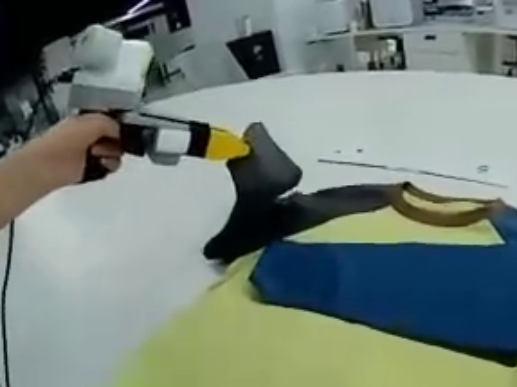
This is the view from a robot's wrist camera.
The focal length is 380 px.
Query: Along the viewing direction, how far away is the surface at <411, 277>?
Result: 30.6 centimeters
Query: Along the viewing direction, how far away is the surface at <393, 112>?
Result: 71.7 centimeters
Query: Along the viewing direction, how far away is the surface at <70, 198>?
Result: 95.2 centimeters
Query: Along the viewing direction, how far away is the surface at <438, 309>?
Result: 26.6 centimeters
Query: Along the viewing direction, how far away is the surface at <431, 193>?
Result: 41.7 centimeters
